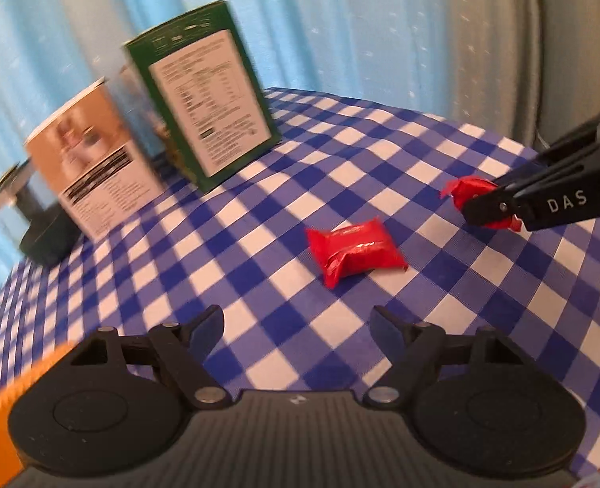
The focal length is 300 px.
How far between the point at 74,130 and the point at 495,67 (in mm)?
1147

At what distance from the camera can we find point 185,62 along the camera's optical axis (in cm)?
24.7

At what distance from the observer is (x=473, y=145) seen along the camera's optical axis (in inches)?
10.88

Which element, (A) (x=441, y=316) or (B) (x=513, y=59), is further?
(B) (x=513, y=59)

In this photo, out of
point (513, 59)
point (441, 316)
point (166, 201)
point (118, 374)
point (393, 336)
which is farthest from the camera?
point (513, 59)

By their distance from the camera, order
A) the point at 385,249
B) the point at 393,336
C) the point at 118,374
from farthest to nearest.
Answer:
the point at 385,249
the point at 393,336
the point at 118,374

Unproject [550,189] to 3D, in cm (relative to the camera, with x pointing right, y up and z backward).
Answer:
(11.8, 2.5, -10.0)

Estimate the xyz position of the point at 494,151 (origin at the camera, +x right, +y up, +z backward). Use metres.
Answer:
(0.212, 0.099, -0.261)

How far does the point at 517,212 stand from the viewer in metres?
0.124

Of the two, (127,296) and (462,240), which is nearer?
(462,240)

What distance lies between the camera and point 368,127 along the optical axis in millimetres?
339

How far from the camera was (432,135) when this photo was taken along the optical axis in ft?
0.989

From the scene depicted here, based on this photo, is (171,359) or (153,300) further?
(153,300)

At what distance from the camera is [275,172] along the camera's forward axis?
1.076 feet

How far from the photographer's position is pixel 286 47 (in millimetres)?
580

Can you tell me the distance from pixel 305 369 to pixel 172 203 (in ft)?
0.893

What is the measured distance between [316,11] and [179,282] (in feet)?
2.090

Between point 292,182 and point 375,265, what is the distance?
139 millimetres

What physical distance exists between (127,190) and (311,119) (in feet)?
0.902

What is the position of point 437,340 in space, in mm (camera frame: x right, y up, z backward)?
(43, -31, -83)

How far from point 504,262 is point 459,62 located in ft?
3.086

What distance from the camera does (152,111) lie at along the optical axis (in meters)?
0.268

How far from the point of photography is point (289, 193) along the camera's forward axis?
11.51 inches
